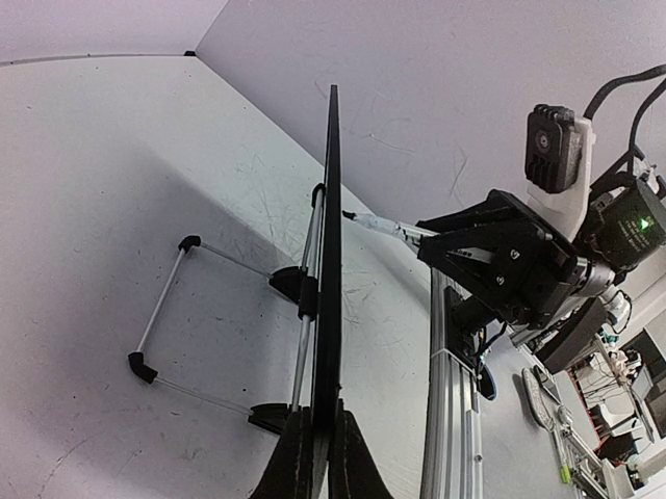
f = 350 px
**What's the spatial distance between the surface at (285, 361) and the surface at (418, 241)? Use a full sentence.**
distance from the surface at (285, 361) to the surface at (418, 241) is roughly 18.4 centimeters

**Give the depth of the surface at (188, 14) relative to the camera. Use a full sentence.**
The distance between the camera and the surface at (188, 14) comes out to 58.3 centimeters.

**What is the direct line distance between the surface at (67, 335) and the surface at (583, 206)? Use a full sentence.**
The Euclidean distance from the surface at (67, 335) to the surface at (583, 206) measures 36.8 centimeters.

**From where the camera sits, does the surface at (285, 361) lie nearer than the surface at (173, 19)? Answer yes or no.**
Yes

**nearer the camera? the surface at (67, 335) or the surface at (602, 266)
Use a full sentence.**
The surface at (67, 335) and the surface at (602, 266) differ in depth, and the closer of them is the surface at (67, 335).

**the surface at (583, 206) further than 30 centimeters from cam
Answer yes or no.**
No

